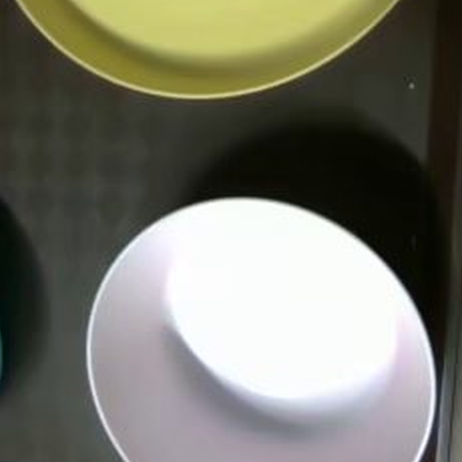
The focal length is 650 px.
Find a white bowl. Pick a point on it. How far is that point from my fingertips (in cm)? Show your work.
Where the fingertips would meet: pixel (217, 383), depth: about 9.5 cm
White bowl: pixel (240, 264), depth: about 26.1 cm
Ahead = object depth - fingertip depth = 26.1 - 9.5 = 16.6 cm
Right of the fingertips: about 0.9 cm
Down from the fingertips: about 1.3 cm
Straight-line distance = sqrt(ahead^2 + right^2 + down^2) = sqrt(16.6^2 + 0.9^2 + 1.3^2) = 16.7 cm
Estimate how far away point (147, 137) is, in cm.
27.1
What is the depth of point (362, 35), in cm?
22.5
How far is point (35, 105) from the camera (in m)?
0.284
